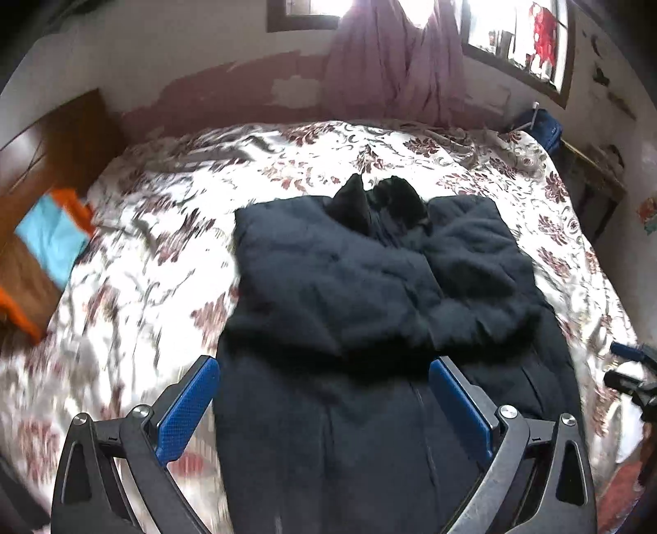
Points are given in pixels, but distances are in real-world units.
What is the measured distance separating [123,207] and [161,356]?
666 millimetres

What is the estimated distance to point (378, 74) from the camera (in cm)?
75.0

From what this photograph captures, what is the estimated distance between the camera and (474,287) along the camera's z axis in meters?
0.315

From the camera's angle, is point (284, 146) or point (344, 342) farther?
point (284, 146)

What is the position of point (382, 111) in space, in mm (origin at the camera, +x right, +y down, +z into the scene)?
(248, -745, 886)

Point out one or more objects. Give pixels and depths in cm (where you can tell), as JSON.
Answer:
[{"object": "pink curtain", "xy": [394, 62]}, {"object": "floral bedspread", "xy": [164, 247], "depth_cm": 42.9}, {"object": "blue bag", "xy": [544, 127]}, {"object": "wooden cabinet", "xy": [49, 164]}, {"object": "large dark navy coat", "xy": [370, 296], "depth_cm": 28.7}]

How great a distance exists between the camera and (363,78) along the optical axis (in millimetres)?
771

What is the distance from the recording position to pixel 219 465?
0.204 metres

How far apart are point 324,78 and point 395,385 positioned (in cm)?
110.4

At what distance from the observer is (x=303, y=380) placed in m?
0.244

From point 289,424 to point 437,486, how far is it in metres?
0.173

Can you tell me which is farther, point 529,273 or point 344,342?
point 529,273

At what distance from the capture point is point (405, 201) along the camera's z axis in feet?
1.511

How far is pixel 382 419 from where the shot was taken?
229 millimetres

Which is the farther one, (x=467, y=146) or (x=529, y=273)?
(x=467, y=146)

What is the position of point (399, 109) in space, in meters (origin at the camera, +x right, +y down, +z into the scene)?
(0.324, -0.758, 0.873)

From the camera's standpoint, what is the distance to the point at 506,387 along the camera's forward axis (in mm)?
236

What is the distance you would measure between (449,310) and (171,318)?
359mm
